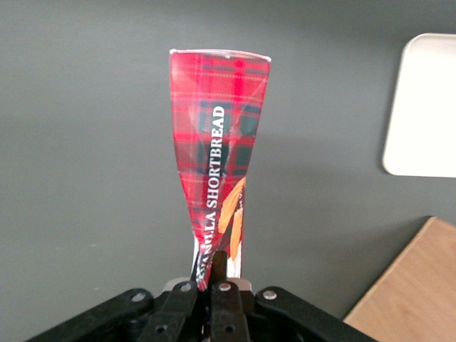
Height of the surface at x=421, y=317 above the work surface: 5.2 inches
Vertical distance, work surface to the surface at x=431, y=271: 3.5 inches
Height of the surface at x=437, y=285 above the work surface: 4.5 inches
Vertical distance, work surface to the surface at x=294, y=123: 0.0 inches
